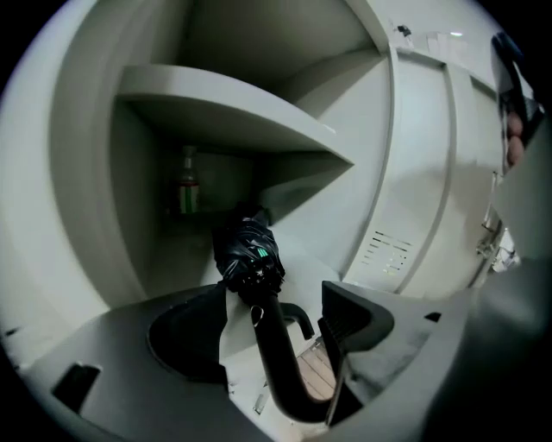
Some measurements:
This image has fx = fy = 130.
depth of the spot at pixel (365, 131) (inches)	6
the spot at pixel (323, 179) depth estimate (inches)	10
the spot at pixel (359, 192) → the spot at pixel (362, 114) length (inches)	5
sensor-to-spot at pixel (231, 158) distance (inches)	15
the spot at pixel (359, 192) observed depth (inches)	8
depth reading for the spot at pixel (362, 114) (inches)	6
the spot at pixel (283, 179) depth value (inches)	13
